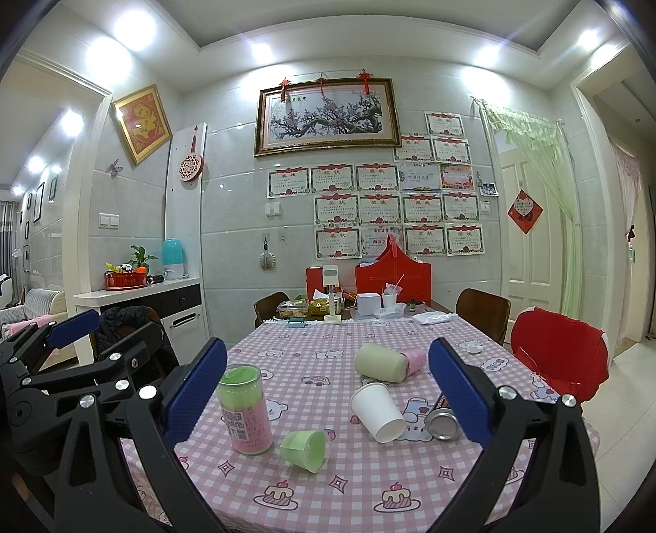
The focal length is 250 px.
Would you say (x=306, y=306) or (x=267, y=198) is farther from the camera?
(x=267, y=198)

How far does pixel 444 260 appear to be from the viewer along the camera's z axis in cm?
147.7

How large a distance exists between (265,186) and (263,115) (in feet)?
1.812

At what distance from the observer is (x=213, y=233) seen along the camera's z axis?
5.369ft

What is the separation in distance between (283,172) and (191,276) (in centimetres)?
97.5

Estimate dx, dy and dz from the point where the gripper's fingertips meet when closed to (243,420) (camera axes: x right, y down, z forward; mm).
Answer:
(-114, 173, 158)

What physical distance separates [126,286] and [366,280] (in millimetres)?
1312

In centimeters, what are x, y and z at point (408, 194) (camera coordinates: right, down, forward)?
(51.0, -45.2, 147.8)

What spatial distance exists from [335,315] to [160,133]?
1858 millimetres

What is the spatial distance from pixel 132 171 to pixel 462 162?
2226 millimetres

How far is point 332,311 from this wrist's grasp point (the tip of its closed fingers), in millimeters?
941

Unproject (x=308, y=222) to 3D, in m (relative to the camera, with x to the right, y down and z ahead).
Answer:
(-0.108, -0.283, 1.559)

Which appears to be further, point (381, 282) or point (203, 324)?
point (203, 324)

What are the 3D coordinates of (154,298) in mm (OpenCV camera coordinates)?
(-962, 174, 1180)

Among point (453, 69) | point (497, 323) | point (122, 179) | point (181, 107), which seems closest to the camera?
point (497, 323)

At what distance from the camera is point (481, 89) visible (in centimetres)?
134.3

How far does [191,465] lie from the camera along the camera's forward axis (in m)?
0.244

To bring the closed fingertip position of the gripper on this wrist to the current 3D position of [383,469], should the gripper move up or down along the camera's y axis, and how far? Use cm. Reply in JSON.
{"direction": "down", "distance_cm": 24.1}

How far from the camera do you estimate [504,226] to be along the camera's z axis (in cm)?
141.1

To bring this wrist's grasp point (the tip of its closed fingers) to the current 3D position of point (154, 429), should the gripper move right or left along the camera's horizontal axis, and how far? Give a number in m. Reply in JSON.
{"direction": "left", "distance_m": 0.051}

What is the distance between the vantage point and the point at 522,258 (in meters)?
1.932

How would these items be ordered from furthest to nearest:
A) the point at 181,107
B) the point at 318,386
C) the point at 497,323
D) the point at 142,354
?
the point at 181,107, the point at 497,323, the point at 318,386, the point at 142,354

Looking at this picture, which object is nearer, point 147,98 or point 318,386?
point 318,386

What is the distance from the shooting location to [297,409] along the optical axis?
1.410 ft

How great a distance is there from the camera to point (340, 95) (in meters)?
1.465

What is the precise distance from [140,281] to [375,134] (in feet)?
5.486

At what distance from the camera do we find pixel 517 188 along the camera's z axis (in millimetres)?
1873
